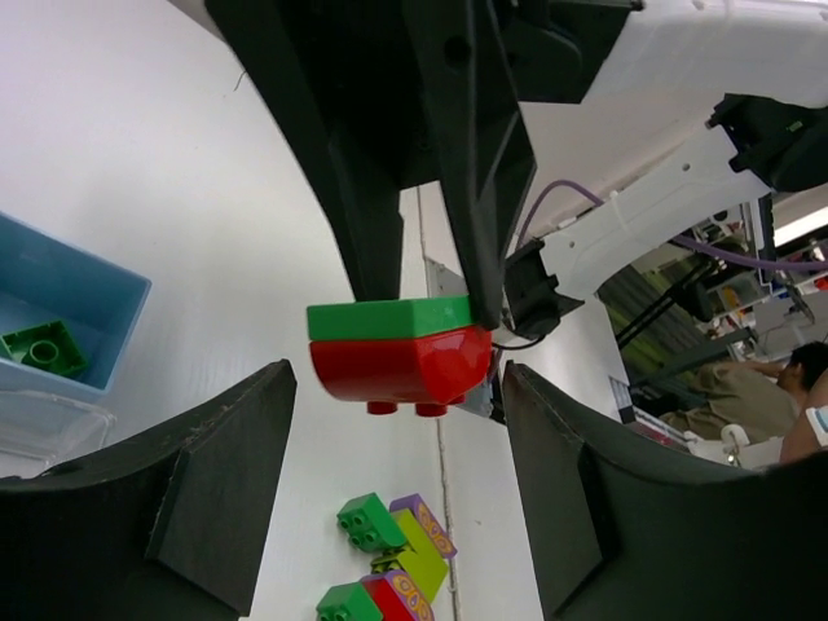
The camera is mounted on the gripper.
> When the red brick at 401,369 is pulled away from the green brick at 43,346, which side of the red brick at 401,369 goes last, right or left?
left
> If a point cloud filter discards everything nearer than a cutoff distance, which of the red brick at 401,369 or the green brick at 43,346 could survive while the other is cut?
the green brick
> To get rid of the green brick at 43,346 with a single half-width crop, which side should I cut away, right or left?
left
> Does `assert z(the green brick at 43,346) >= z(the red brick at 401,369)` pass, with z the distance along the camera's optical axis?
yes
